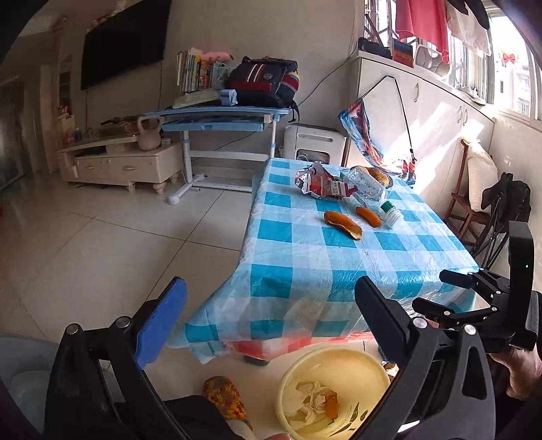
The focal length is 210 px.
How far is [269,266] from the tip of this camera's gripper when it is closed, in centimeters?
15.5

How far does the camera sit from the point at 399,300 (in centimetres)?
27.9

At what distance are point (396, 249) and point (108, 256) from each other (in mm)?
1158

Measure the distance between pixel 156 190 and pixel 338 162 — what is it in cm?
122.8

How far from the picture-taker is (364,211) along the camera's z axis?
0.41 m

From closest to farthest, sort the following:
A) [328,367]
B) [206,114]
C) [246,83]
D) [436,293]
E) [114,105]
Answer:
[436,293] < [328,367] < [246,83] < [206,114] < [114,105]

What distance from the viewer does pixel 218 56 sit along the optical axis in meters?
1.04

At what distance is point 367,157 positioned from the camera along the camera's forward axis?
1077mm

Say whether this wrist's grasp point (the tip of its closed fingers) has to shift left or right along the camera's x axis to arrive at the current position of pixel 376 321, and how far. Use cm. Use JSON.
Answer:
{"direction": "right", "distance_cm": 5.0}

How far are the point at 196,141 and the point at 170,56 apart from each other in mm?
777

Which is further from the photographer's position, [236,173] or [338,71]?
[236,173]

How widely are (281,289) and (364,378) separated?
12.60 inches

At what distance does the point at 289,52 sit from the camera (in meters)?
1.04

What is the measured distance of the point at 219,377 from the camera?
43.8cm

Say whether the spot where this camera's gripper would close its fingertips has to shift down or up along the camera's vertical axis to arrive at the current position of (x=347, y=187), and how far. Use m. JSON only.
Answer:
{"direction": "up", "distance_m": 0.104}

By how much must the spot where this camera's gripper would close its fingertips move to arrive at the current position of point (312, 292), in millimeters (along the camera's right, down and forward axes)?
(60, 66, 144)

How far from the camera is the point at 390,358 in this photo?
62 millimetres

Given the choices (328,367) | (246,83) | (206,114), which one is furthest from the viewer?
(206,114)

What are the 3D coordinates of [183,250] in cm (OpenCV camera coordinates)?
(-40.7, 14.4, 92.2)

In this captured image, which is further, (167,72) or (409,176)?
(167,72)

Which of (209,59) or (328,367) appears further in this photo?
(209,59)

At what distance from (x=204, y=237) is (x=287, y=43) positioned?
4.354ft

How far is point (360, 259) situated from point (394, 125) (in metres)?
1.09

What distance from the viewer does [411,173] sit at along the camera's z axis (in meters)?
1.06

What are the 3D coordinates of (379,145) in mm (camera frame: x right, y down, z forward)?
(648, -442, 1056)

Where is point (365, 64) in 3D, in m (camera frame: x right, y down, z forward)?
(0.537, -0.868, 0.835)

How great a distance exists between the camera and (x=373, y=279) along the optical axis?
0.883 feet
